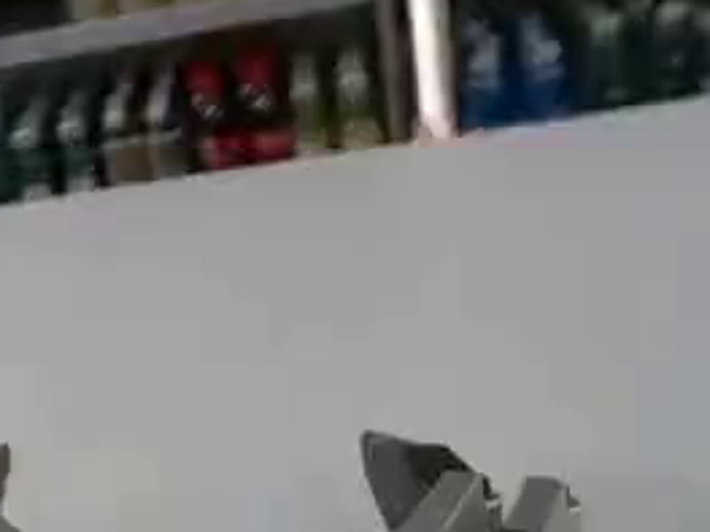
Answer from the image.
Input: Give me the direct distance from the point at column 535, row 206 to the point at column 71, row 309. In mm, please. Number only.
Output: 240
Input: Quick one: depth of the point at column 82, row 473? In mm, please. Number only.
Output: 332
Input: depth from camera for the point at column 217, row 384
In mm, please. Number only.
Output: 373
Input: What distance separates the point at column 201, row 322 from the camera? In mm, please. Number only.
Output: 416
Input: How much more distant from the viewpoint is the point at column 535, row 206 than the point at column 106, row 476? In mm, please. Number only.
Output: 147
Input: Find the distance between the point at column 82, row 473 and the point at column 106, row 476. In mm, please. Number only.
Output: 11
